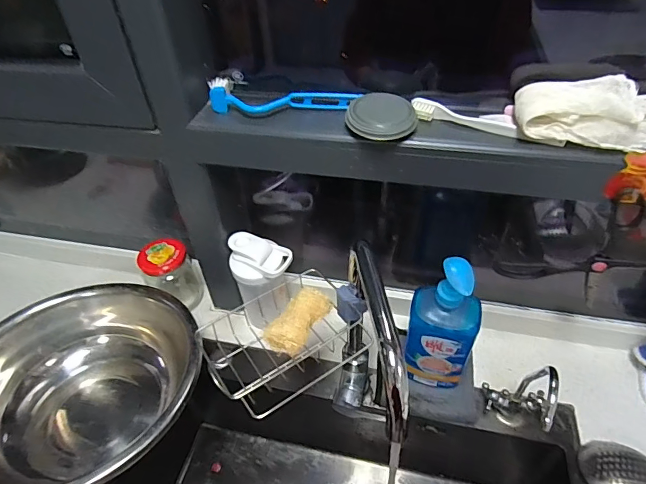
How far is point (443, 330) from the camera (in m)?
0.56
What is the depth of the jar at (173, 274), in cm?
78.1
